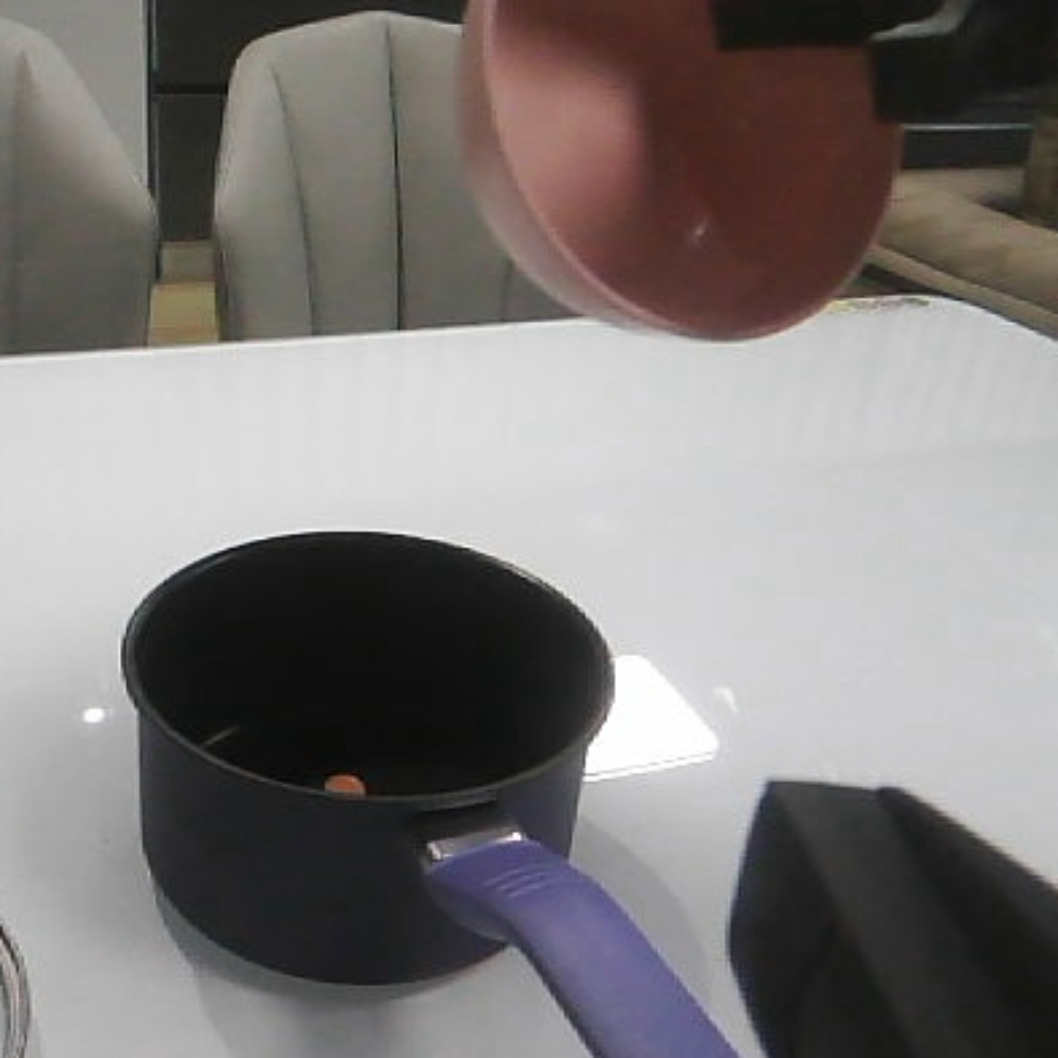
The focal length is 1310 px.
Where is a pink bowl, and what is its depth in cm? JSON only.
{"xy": [683, 186], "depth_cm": 39.8}
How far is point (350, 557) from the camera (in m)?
0.522
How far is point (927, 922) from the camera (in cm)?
8.8
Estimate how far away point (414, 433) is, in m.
0.840
